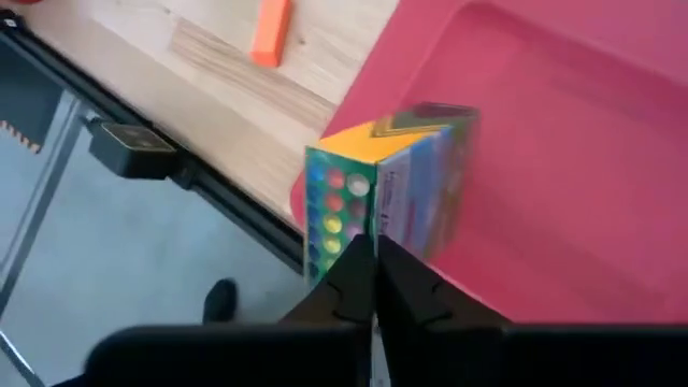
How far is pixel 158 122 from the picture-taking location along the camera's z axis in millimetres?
320

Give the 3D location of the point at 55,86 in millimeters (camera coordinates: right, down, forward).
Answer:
(-308, -112, 371)

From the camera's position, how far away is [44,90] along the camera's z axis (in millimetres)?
383

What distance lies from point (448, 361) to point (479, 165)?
190 millimetres

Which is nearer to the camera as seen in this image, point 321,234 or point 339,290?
point 339,290

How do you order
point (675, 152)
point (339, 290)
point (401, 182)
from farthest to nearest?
point (675, 152) → point (401, 182) → point (339, 290)

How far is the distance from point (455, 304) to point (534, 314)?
182 mm

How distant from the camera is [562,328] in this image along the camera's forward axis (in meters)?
0.036

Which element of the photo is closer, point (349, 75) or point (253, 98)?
point (349, 75)

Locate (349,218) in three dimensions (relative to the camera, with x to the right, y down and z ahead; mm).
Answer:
(2, 9, 109)

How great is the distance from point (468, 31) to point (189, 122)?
9.22 inches

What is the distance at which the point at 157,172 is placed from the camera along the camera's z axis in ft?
0.931

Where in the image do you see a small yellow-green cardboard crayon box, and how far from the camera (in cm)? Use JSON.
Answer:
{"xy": [388, 184], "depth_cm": 10.6}

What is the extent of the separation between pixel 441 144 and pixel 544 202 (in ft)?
0.373

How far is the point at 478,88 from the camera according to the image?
0.223m

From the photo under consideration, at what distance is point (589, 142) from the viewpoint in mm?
202

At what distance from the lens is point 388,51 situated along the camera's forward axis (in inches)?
9.58

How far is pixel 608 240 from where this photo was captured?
198 millimetres
